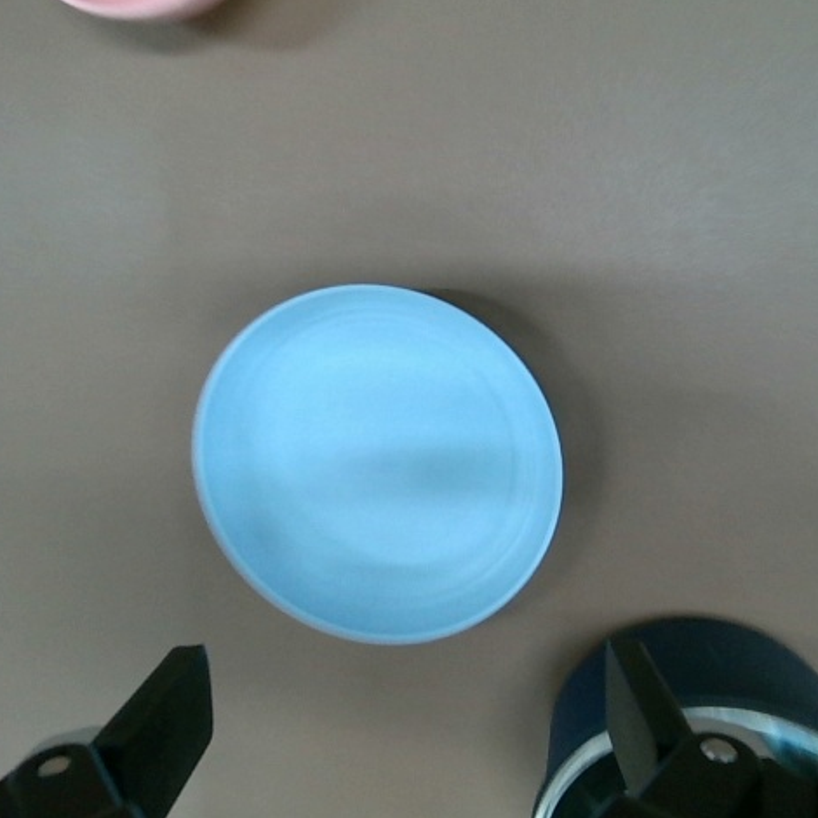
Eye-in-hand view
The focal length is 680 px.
Query: how far left or right do the fingers have to go to be in line with the light blue plate near [378, 462]
Give it in inches. Answer in JSON. Use signs: + is right.
Result: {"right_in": -1.2}
Query: How far away from the viewer does the light blue plate near [378, 462] sit in inches? Answer in JSON.
Result: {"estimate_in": 15.0}
